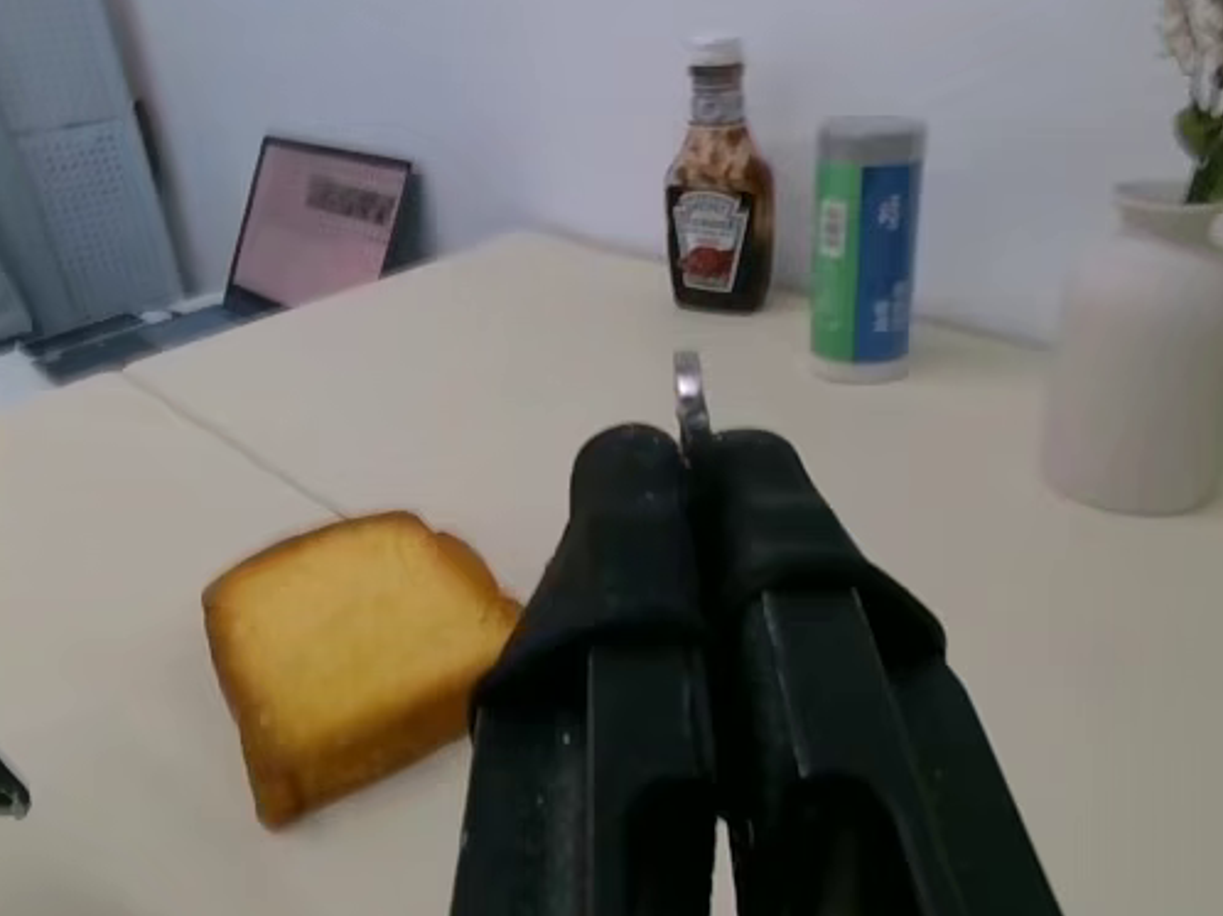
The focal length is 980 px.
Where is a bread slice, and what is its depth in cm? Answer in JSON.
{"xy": [357, 634], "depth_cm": 35.6}
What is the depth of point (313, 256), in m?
1.092
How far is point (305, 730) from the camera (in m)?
0.314
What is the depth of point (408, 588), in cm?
37.9
